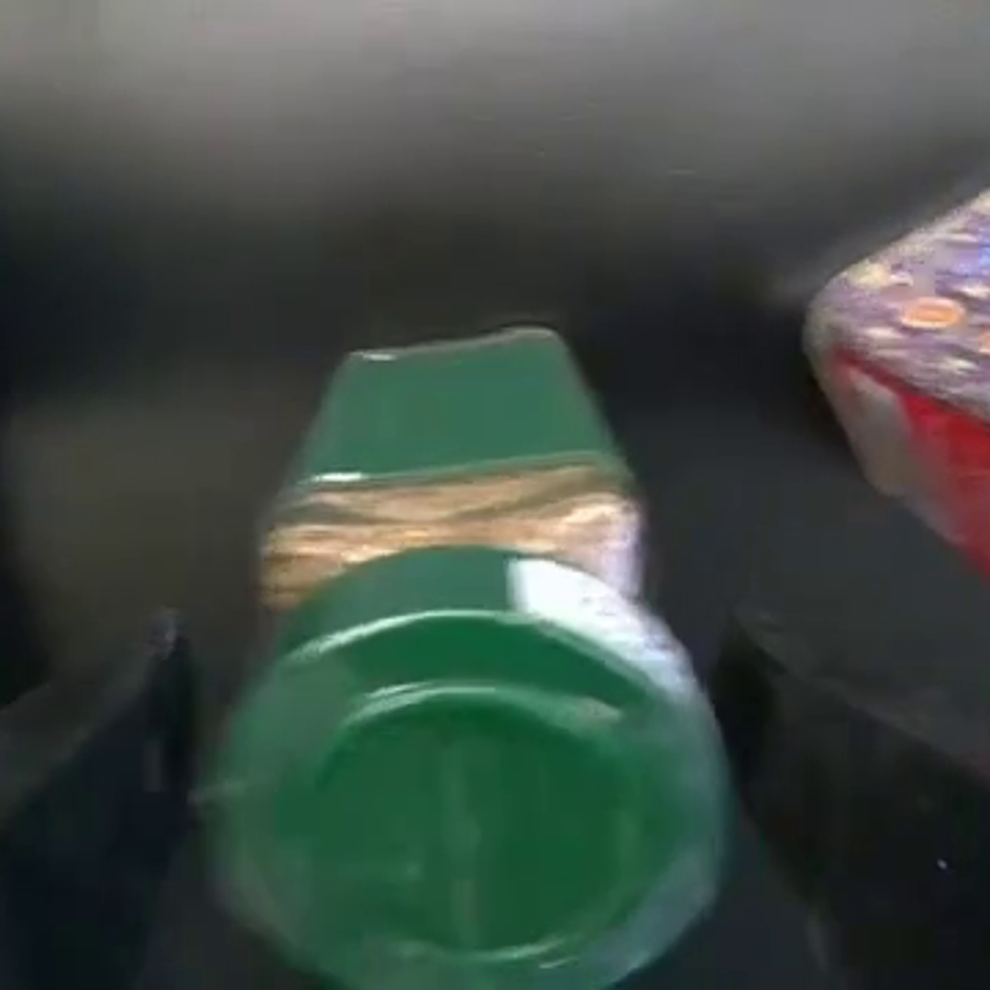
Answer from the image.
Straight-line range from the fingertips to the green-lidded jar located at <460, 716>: 3.3 cm.
